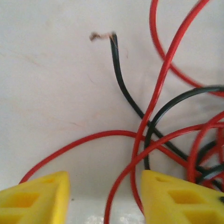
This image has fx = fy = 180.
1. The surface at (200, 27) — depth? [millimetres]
About 115 mm from the camera.
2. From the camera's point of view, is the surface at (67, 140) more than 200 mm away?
No
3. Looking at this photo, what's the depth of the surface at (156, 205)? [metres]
I'd say 0.067 m.
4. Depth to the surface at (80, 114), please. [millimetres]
Maybe 114 mm.
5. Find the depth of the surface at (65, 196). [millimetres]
Approximately 84 mm.
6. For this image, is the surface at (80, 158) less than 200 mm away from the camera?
Yes
